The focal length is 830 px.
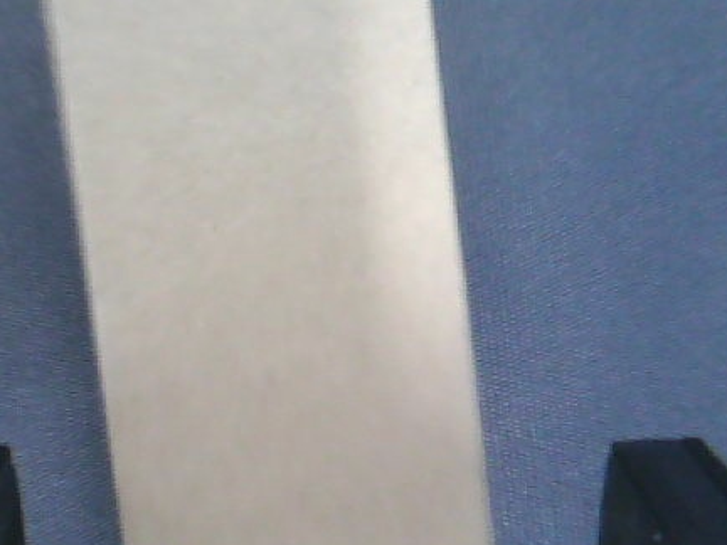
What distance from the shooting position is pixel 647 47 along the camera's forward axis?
0.272 metres

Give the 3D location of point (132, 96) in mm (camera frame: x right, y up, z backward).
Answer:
(-31, 24, -111)

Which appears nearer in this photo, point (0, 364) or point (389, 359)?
point (389, 359)

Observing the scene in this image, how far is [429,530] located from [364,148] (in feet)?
0.172

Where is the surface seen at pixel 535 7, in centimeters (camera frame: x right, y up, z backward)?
(5.4, 8.4, -27.0)

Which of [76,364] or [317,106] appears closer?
[317,106]

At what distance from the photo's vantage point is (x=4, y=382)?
0.863 feet

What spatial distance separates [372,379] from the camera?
0.114m

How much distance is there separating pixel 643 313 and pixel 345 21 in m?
0.188

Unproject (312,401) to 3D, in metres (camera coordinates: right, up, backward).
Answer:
(-0.007, -0.017, -0.112)

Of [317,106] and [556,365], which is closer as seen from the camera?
[317,106]

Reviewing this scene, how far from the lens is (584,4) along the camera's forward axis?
0.270 metres

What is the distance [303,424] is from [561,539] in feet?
0.613

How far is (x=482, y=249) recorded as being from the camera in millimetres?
271

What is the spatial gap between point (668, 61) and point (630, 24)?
1.7cm

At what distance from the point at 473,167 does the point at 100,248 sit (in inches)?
6.98

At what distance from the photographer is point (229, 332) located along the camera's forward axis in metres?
0.112

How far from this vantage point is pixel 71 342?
0.865ft

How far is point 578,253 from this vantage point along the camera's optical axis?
10.71 inches

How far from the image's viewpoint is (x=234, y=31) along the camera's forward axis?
0.373 ft

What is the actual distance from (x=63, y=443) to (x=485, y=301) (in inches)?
5.62
